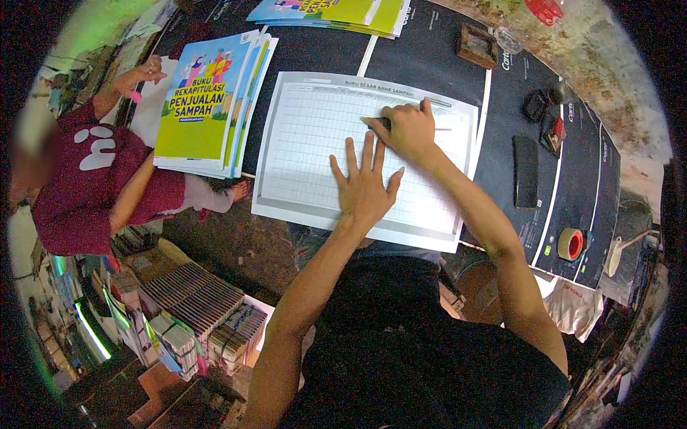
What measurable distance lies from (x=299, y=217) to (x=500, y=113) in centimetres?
51.5

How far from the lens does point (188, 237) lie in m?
1.290

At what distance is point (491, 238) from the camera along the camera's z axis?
32.3 centimetres

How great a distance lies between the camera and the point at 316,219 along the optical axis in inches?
17.24

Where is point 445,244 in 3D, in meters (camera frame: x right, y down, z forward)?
(0.212, 0.064, 0.418)

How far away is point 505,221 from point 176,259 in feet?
5.762

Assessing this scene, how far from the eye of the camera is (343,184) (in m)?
0.412

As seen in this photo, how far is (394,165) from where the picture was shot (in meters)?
0.409

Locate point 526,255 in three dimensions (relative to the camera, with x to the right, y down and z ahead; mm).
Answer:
(472, 108, 409)

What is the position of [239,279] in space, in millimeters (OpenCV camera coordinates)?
(-721, 460, 1352)

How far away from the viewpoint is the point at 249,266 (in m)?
1.362

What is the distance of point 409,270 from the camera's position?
48.7 cm

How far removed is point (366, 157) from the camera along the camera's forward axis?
401mm

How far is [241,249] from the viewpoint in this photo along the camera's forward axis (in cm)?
136.0
